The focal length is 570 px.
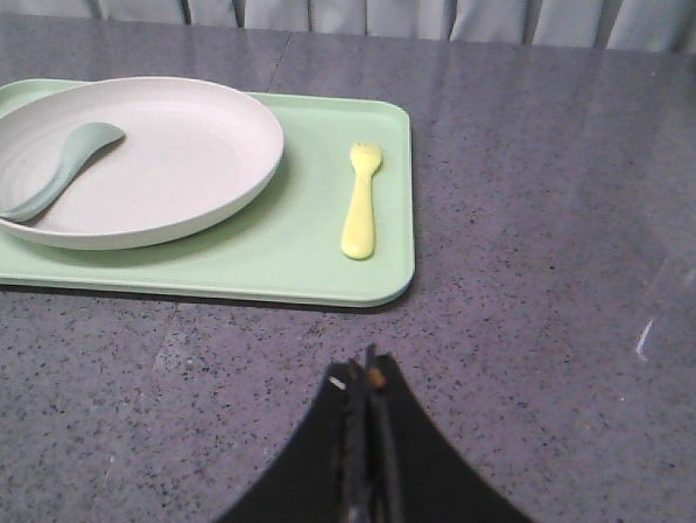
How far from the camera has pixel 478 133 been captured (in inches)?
20.55

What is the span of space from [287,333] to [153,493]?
10.8 centimetres

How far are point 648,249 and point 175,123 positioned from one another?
38.8 centimetres

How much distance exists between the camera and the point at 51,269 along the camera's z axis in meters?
0.363

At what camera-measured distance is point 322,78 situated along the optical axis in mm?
600

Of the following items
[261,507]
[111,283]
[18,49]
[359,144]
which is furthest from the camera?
[18,49]

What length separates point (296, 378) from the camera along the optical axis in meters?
0.307

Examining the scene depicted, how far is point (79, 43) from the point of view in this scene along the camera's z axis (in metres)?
0.644

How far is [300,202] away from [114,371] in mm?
180

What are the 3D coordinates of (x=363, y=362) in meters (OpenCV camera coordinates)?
(0.008, 0.055, 0.317)

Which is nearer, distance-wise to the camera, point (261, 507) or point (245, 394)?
point (261, 507)

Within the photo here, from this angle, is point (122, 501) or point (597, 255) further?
point (597, 255)

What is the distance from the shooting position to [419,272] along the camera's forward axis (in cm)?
37.6

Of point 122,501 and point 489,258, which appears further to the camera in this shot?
point 489,258

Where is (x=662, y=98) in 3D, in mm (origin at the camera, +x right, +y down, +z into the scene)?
(324, -167, 590)

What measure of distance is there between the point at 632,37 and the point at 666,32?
0.124 feet

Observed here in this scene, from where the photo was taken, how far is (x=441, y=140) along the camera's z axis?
20.09 inches

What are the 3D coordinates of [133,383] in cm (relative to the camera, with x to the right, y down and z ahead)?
(-11.1, 6.3, 30.3)

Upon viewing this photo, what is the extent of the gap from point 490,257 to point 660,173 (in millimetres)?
200

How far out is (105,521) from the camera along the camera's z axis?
0.249 meters

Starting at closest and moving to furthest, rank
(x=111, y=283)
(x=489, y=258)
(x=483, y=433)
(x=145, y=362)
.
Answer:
(x=483, y=433) → (x=145, y=362) → (x=111, y=283) → (x=489, y=258)

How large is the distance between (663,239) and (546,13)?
37.6 centimetres

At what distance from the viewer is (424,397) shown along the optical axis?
30.2cm
